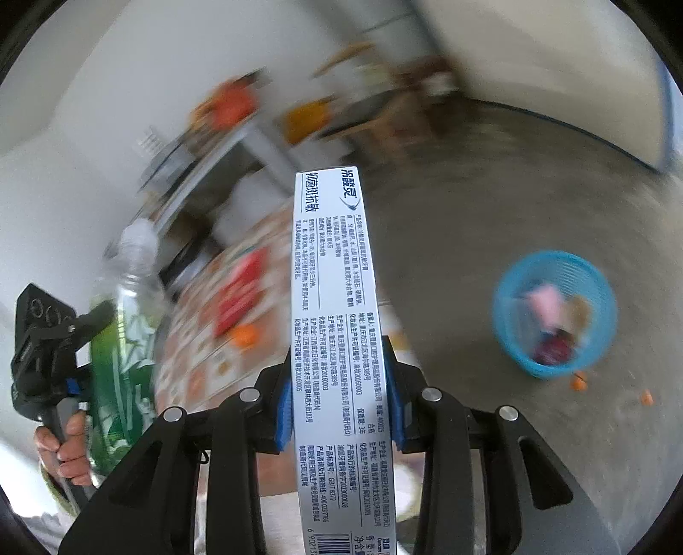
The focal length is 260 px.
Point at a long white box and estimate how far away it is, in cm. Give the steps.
Pixel: (337, 332)
Edge pixels: (291, 366), (383, 359)
Span in pixels = sqrt((383 - 291)^2 + (366 - 359)^2) = 92 px
Actual span: about 3.5 cm
Distance from the camera = focal length * actual span / span in pixels = 260 * 3.5 / 92 = 9.9 cm
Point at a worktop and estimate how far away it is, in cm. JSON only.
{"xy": [200, 368], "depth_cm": 45.4}
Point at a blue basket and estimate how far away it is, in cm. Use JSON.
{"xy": [554, 312], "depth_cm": 40.9}
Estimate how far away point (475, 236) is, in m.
0.817
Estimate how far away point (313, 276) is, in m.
0.114
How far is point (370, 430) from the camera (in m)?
0.083
